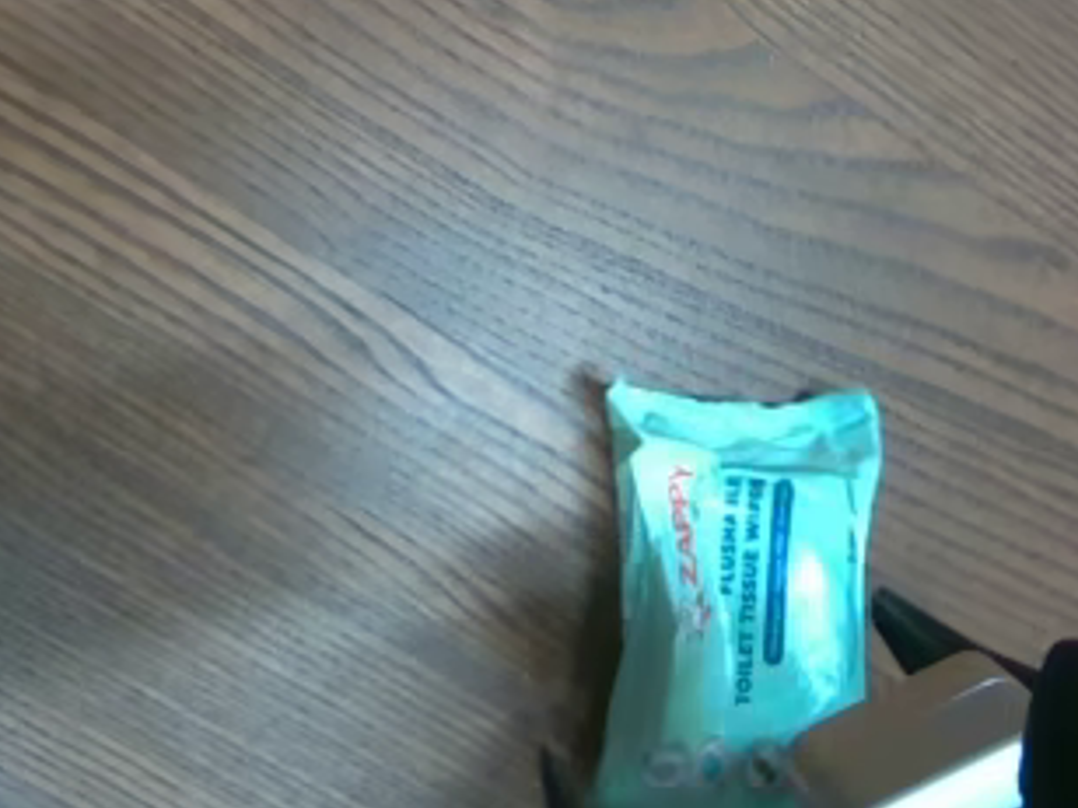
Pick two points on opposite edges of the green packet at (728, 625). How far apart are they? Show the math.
Physical size: about 6.3 cm
Opposite edges: (625, 622), (863, 629)
Size in pixels = sqrt((863 - 625)^2 + (629 - 622)^2) = 238 px
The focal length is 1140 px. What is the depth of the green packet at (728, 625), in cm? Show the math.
Depth = focal length * physical size / size in pixels = 1140 * 6.3 / 238 = 30.2 cm
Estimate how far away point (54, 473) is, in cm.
29.3
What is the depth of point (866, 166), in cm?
33.3
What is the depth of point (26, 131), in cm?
29.2
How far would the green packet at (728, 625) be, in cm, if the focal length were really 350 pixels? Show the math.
Depth = focal length * physical size / size in pixels = 350 * 6.3 / 238 = 9.3 cm
